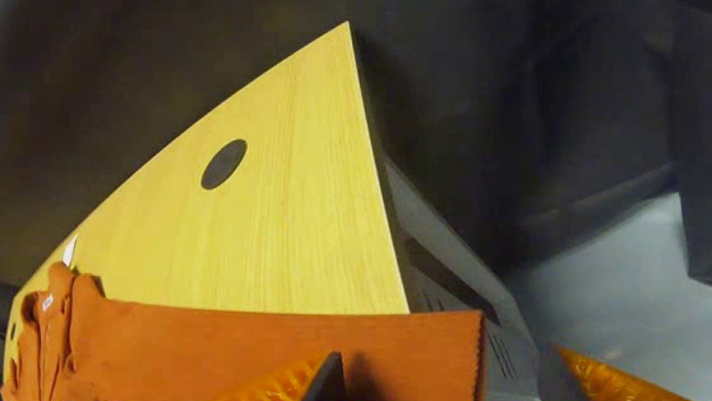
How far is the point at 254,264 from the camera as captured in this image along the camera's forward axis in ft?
0.789

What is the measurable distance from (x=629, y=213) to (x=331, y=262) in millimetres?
836

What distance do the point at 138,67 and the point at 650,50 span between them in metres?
0.695

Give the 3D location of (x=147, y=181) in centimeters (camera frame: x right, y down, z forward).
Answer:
(-26.4, -2.1, 46.5)

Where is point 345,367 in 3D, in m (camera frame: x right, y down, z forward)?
(-0.007, 0.076, 0.154)

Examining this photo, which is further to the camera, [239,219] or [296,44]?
[296,44]

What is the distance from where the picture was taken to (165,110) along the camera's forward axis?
1.524 feet

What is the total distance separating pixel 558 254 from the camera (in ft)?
2.799

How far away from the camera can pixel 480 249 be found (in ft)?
2.548

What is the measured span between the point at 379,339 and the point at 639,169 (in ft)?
2.443

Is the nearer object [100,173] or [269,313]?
[269,313]

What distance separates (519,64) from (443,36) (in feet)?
0.383

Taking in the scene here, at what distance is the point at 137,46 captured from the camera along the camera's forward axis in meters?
0.390

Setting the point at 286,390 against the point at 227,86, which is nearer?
the point at 286,390

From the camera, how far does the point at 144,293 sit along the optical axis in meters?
0.307

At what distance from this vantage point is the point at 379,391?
13.9 cm

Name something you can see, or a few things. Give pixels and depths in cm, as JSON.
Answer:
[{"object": "floor", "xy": [629, 318], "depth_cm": 69.2}]

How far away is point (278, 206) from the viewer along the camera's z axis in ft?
0.860
